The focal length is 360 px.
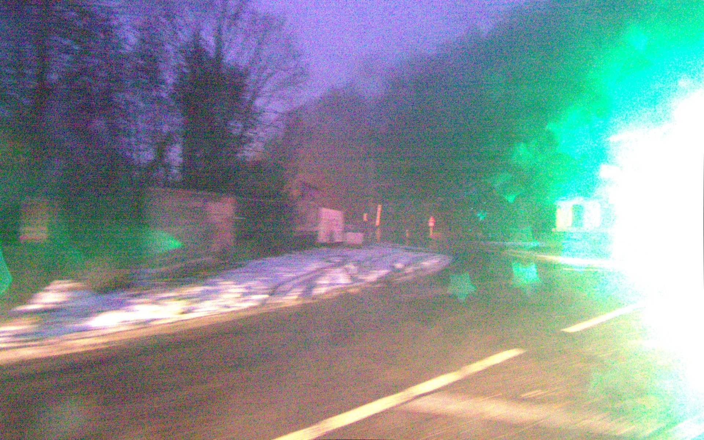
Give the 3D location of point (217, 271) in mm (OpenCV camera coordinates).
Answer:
(-3072, 1050, 8099)

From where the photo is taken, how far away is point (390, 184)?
58549mm

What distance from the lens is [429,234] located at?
47.2m

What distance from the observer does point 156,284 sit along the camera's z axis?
669 cm

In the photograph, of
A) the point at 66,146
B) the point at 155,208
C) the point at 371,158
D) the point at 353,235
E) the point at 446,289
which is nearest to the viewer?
the point at 155,208

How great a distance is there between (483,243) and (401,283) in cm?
2299

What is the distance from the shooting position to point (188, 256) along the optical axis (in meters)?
7.87

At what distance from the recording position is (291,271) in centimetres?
877

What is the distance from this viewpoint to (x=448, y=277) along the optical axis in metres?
9.97

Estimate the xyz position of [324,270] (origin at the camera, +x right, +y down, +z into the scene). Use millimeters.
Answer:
(-787, 1192, 9361)

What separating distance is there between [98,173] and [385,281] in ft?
29.2

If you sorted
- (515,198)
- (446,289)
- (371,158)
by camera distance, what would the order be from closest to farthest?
(446,289) < (371,158) < (515,198)

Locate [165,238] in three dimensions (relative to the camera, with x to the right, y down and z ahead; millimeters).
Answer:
(-3720, 304, 7117)

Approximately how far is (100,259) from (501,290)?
8.59 m

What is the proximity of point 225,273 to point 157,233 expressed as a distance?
168 cm

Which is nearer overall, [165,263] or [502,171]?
[165,263]

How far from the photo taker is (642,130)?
63.2ft

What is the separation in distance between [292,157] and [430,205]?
32302mm

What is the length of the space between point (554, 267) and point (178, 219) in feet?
40.0

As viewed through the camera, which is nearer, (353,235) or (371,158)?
(353,235)

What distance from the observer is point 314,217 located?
52.1 ft

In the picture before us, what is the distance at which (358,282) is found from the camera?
27.6 ft

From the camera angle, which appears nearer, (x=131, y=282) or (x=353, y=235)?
(x=131, y=282)
